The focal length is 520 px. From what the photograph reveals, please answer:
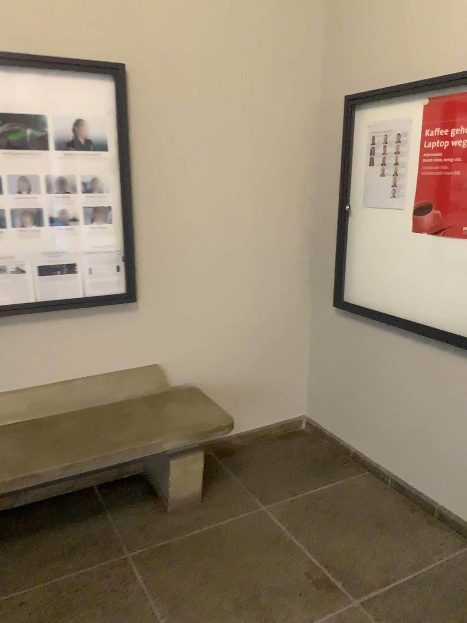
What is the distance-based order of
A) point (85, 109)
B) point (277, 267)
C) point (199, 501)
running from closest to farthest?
point (85, 109) → point (199, 501) → point (277, 267)

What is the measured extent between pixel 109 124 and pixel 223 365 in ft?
4.77

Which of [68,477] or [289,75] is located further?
[289,75]

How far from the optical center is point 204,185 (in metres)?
2.77

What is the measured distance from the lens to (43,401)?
8.35 feet

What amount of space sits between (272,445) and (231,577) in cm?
108

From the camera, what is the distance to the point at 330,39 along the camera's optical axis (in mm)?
2875

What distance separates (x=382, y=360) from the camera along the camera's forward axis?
2752 mm

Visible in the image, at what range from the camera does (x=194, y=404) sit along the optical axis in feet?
8.80

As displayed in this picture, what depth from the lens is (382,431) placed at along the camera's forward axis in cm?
280

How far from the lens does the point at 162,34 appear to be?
2.49 metres

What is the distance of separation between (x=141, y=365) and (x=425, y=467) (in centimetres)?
154

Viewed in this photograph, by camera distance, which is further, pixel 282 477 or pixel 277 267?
pixel 277 267

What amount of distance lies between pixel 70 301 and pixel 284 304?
1.28 metres

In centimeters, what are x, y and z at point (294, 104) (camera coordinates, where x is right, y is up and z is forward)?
(35, 112, 291)

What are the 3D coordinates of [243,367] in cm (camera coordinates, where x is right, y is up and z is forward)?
(6, -38, 313)

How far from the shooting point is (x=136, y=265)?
2.65 meters

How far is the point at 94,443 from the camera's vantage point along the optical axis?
7.48 feet

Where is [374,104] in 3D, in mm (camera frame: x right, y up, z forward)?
(712, 1001, 2600)

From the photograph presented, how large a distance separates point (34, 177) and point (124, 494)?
162cm

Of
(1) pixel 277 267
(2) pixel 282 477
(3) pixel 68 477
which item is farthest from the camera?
(1) pixel 277 267

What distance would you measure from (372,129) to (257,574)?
7.05ft

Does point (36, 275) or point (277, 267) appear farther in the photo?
point (277, 267)
